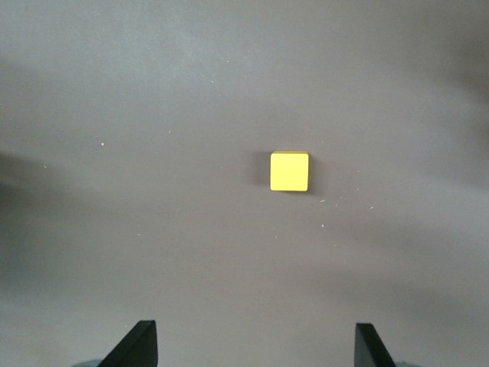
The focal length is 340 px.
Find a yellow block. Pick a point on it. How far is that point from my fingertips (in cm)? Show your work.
Where the fingertips would meet: at (259, 331), depth ≈ 16.4 cm
Yellow block: at (288, 165), depth ≈ 45.2 cm
Forward = object depth - fingertip depth = 45.2 - 16.4 = 28.8 cm
Right of the fingertips ≈ 2.0 cm
Down from the fingertips ≈ -11.7 cm
Total distance = sqrt(forward^2 + right^2 + down^2) = sqrt(28.8^2 + 2.0^2 + (-11.7)^2) = 31.2 cm
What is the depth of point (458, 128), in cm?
46.9
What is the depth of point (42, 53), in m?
0.481
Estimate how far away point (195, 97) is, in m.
0.482
